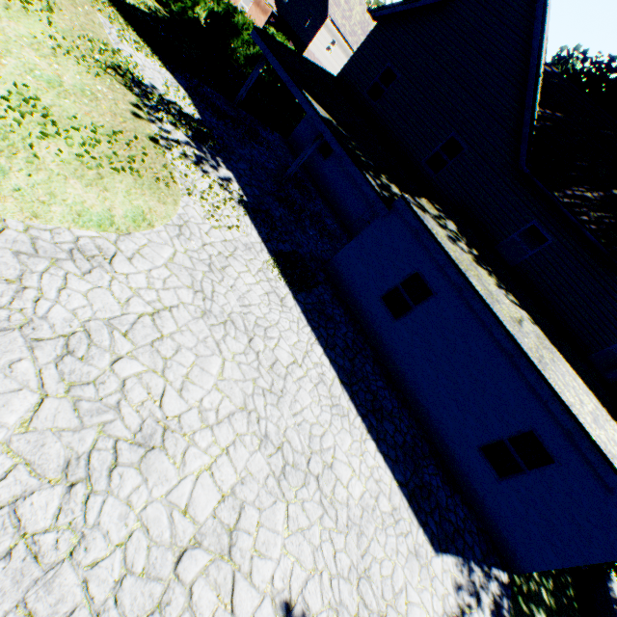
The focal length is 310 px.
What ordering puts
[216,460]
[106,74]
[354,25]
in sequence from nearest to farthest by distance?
1. [216,460]
2. [106,74]
3. [354,25]

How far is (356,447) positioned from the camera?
658 centimetres

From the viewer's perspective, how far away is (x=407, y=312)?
9.48m

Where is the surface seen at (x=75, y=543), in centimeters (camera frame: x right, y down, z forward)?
(-223, 225, 296)

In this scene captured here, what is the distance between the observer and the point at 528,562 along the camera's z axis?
25.7 feet

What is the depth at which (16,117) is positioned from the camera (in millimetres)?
5395

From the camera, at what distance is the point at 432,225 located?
30.2ft

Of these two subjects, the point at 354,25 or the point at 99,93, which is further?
the point at 354,25

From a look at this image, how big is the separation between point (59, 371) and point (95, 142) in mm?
5261

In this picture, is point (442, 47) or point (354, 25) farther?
point (354, 25)

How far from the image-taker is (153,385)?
4352 mm

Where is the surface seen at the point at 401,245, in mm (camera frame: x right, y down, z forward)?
(2860, -1941, 9484)

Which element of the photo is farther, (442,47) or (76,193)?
(442,47)

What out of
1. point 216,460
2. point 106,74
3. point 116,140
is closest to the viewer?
point 216,460

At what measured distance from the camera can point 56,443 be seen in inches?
129

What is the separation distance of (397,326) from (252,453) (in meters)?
6.28

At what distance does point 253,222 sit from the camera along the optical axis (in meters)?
9.23

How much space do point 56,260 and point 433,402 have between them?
930cm

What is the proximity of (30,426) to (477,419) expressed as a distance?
30.6 feet

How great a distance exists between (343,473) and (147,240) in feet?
19.0

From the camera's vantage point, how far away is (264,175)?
1213cm

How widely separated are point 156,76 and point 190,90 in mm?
1578

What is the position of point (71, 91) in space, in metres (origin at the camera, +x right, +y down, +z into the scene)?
(-5.26, -4.83, 6.86)
